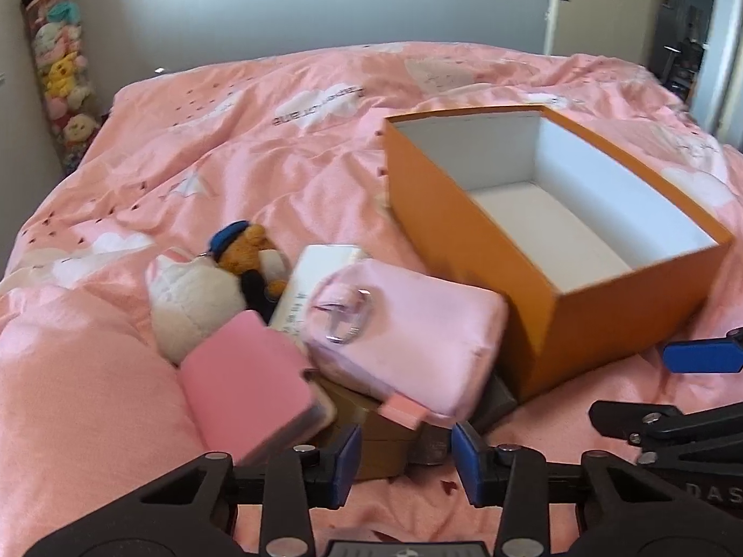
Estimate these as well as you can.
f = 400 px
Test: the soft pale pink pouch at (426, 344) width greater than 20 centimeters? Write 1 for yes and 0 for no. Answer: 0
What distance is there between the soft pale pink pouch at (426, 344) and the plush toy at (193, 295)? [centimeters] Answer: 17.1 centimeters
